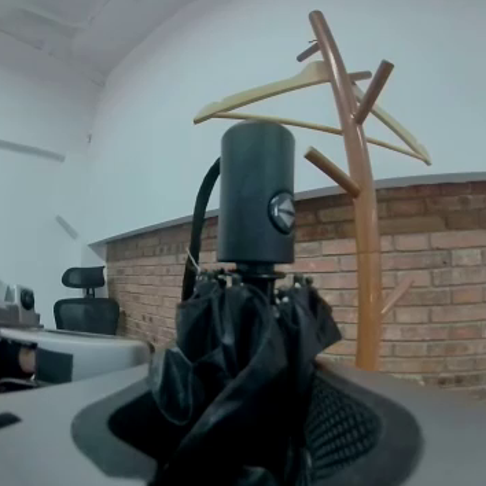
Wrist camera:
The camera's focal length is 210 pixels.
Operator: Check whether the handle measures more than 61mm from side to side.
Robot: No.
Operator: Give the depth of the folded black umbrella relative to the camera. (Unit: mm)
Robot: 76mm.
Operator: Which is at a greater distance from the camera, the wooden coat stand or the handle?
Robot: The wooden coat stand.
